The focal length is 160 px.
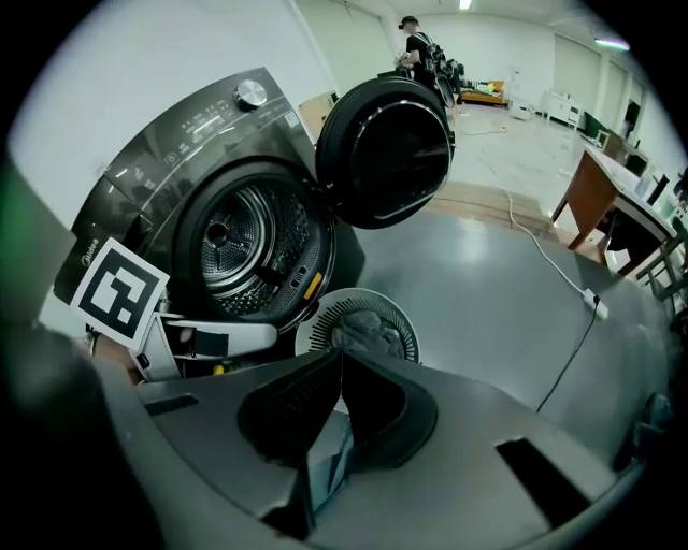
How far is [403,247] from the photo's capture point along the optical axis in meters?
0.808

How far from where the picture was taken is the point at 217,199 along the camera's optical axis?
23.7 cm

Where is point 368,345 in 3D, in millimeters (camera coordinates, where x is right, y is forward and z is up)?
(79, 482, -233)

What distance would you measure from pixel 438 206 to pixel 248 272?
1228 millimetres

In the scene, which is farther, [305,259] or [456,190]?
[456,190]

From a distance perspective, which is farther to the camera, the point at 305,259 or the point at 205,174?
the point at 305,259

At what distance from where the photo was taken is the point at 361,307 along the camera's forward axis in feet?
1.893

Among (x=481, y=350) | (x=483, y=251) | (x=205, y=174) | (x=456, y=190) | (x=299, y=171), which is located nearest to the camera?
(x=205, y=174)

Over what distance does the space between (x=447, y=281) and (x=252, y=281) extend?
0.940m

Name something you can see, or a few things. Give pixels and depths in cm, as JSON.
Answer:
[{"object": "drum", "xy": [241, 242], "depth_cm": 72.4}]

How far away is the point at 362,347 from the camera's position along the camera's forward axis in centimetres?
47.9

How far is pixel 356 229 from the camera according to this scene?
988mm

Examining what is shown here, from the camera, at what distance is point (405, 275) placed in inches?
28.85

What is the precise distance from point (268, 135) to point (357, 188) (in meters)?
0.247

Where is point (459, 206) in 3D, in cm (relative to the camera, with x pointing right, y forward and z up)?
(78.2, 90.8, 43.8)

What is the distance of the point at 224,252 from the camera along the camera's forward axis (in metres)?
0.665

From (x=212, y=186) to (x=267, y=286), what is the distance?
0.623 meters

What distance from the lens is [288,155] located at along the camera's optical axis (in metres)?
0.323
